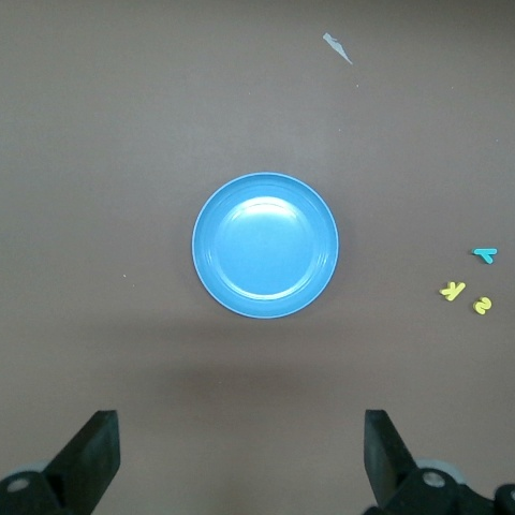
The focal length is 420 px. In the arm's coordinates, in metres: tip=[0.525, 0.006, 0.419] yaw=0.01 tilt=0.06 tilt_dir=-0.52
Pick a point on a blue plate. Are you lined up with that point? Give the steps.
Blue plate: at (264, 238)
Going straight down, the gripper lands at: (246, 271)
Offset right in the picture ≈ 0.026 m
Offset up in the picture ≈ 0.045 m
Picture right, in the arm's axes = (cos(yaw), sin(yaw)) = (cos(0.01), sin(0.01)) = (1.000, 0.010)
Picture up, in the arm's axes = (-sin(yaw), cos(yaw)) = (-0.010, 1.000)
Move = offset right · picture right + offset up · picture up = 0.026 · (1.000, 0.010) + 0.045 · (-0.010, 1.000) = (0.026, 0.045) m
Goal = tip + move = (0.525, 0.006) + (0.026, 0.045) = (0.551, 0.051) m
Distance to move = √(0.026² + 0.045²) = 0.052 m
Lined up (within 0.02 m)? 0.052 ≥ 0.02, so no
